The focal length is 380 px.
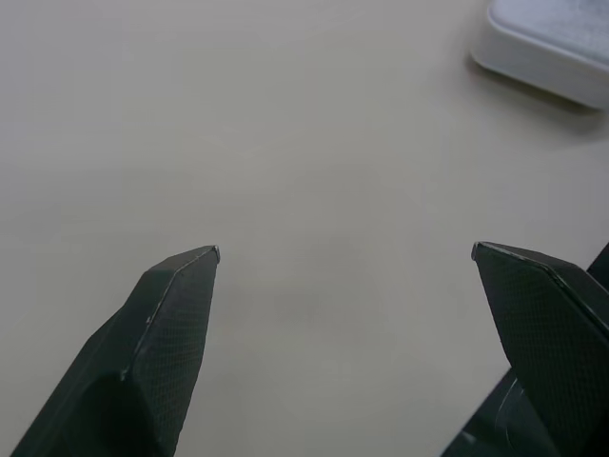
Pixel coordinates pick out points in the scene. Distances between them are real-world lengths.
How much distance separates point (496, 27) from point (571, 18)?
37 millimetres

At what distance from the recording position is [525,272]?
0.08 m

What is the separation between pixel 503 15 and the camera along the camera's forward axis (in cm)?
18.8

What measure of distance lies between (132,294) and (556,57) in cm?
21.6

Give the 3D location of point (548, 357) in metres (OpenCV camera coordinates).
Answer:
(0.045, 0.024, 0.069)

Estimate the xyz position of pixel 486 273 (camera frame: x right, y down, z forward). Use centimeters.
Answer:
(4.6, 1.1, 9.5)

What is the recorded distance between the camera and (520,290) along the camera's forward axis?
0.259 feet

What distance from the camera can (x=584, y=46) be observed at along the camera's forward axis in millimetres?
177

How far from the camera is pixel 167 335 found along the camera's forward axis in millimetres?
66

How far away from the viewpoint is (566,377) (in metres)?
0.07

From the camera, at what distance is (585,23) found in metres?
0.18

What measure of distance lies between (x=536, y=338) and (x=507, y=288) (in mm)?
14

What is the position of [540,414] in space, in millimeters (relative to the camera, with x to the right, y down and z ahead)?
(45, 36, 71)

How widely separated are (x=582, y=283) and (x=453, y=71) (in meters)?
0.18

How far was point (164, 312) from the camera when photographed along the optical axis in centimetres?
6.5

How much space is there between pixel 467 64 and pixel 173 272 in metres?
0.21

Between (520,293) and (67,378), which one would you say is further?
(520,293)

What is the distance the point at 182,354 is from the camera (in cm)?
7.2

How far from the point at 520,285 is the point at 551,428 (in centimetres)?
2.7
